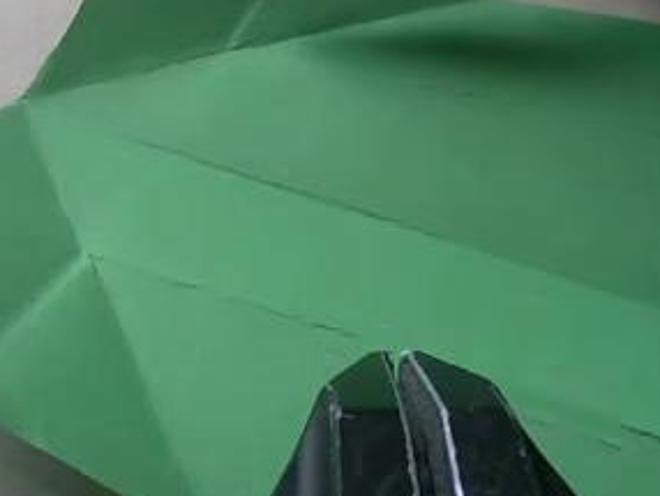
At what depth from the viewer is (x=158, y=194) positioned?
0.464 ft

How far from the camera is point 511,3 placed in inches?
7.36

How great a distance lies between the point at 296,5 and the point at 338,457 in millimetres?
130

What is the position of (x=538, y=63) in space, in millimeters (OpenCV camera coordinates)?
(39, -35, 175)

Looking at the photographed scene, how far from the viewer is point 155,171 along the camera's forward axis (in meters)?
0.14

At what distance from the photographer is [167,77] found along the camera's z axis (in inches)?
6.68

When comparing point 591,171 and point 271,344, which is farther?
point 591,171

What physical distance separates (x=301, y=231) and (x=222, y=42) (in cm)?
5.4

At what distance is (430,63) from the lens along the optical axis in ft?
0.57

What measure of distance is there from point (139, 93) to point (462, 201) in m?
0.06

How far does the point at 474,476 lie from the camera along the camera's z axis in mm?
66

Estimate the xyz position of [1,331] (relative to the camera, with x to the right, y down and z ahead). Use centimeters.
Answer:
(-4.2, 1.1, 11.5)

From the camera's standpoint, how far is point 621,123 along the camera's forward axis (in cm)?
16.5

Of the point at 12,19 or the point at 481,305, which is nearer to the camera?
the point at 481,305

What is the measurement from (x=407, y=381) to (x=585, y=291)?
0.07m

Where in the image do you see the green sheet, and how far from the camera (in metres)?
[511,213], 0.148 metres

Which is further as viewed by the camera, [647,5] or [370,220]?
[647,5]

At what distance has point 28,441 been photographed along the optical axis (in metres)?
0.11
